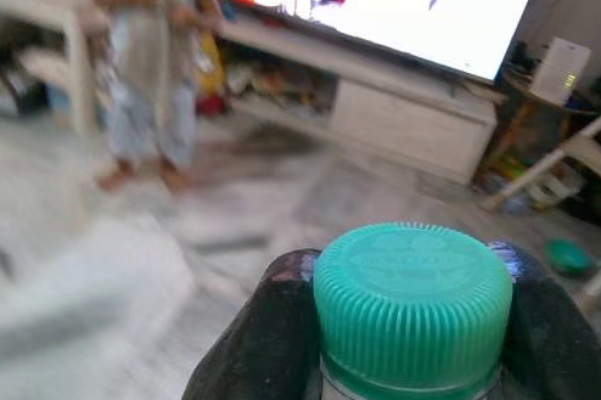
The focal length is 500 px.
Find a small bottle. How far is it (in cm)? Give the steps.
Pixel: (414, 296)
Endpoints: (325, 374), (494, 376)
Size in pixels = √((494 − 325)² + (376 − 374)²) = 169 px
Real size ≈ 2.5 cm
Distance = focal length × real size ÷ size in pixels = 500 × 2.5 ÷ 169 = 7.4 cm
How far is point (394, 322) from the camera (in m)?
0.064
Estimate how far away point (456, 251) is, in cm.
7.9
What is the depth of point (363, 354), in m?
0.067
